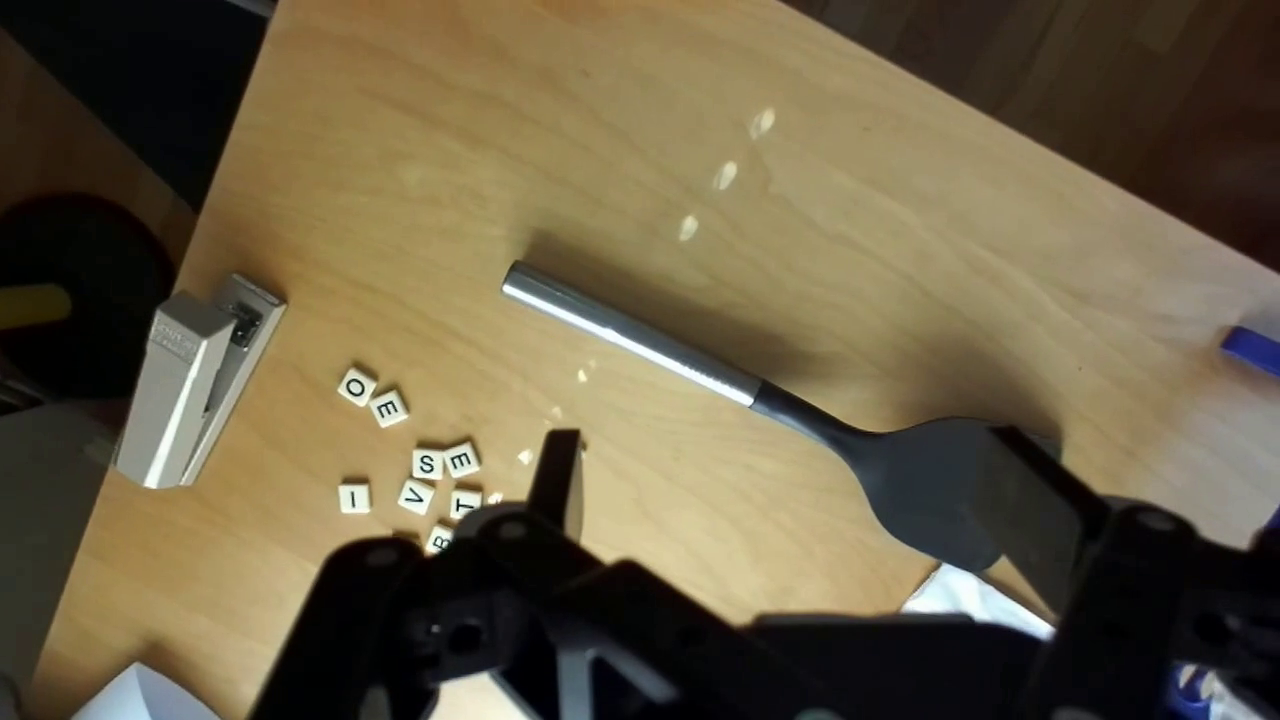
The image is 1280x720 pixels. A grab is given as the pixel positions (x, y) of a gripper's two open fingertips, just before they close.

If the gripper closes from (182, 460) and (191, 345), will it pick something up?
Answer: No

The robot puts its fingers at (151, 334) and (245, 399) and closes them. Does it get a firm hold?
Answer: Yes

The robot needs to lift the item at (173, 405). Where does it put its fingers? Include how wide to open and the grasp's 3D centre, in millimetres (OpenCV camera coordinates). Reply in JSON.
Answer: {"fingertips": [[139, 336], [244, 428]], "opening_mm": 82, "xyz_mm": [-274, 9, 445]}

